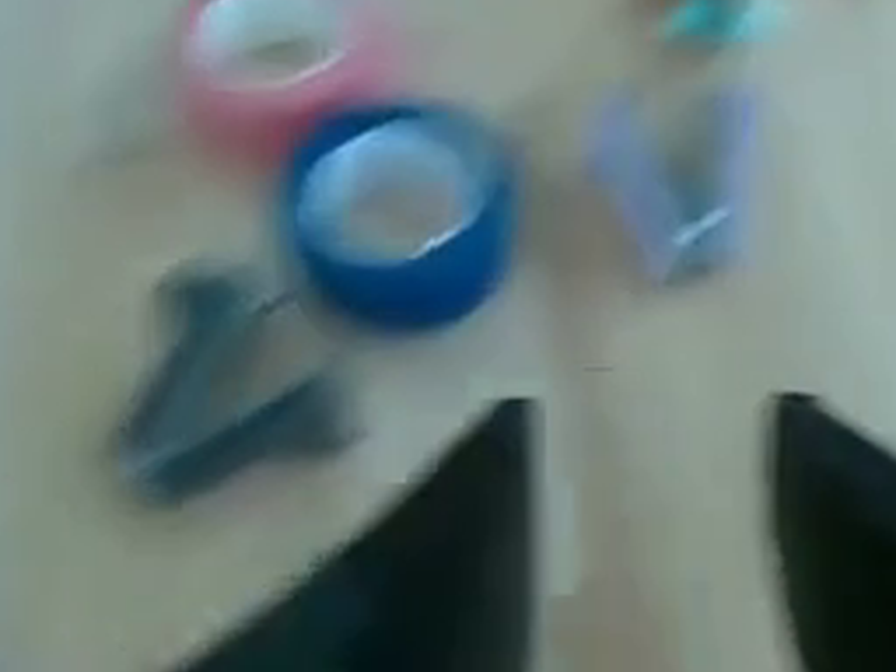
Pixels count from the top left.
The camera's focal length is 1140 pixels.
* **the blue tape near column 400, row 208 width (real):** 6.0 cm.
